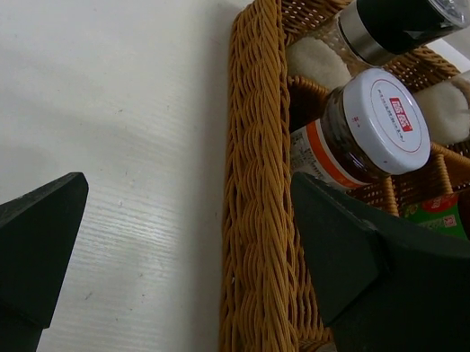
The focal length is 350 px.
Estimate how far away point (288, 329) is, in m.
0.162
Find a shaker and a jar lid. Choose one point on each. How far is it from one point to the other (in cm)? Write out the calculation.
Shaker: at (407, 2), depth ≈ 19.8 cm
Jar lid: at (385, 120), depth ≈ 18.5 cm
Offset in the image plane ≈ 7.1 cm
Depth offset = 19.8 - 18.5 = 1.3 cm
Total distance = √(offset in the image plane² + depth offset²) = √(7.1² + 1.3²) = 7.2 cm
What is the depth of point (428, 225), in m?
0.230
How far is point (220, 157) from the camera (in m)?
0.253
